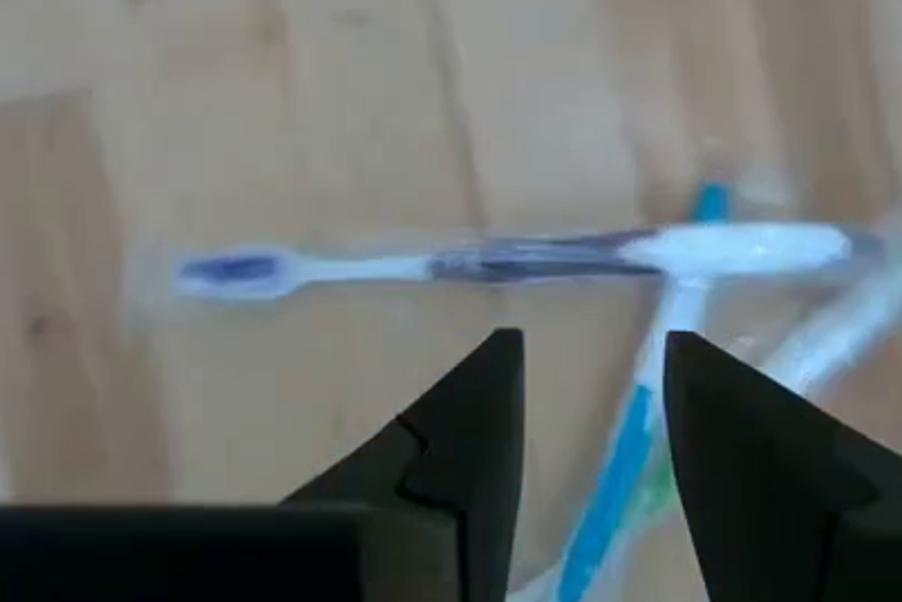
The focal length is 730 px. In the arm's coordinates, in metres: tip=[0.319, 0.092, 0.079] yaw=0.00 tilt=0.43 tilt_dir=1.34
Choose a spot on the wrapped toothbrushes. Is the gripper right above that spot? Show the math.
Wrapped toothbrushes: at (549, 256)
Spot straight below the gripper: (528, 321)
Error right in the picture: about 0.005 m
Error up in the picture: about 0.018 m
Picture right, in the arm's axes = (cos(yaw), sin(yaw)) = (cos(0.00), sin(0.00)) = (1.000, 0.000)
Picture up, in the arm's axes = (-sin(yaw), cos(yaw)) = (0.000, 1.000)
Move = error right * picture right + error up * picture up = 0.005 * (1.000, 0.000) + 0.018 * (0.000, 1.000) = (0.005, 0.018) m
New position = tip + move = (0.319, 0.092) + (0.005, 0.018) = (0.324, 0.110) m
Length of the move = sqrt(0.005^2 + 0.018^2) = 0.019 m
Lined up (within 0.02 m)? 0.019 < 0.02, so yes
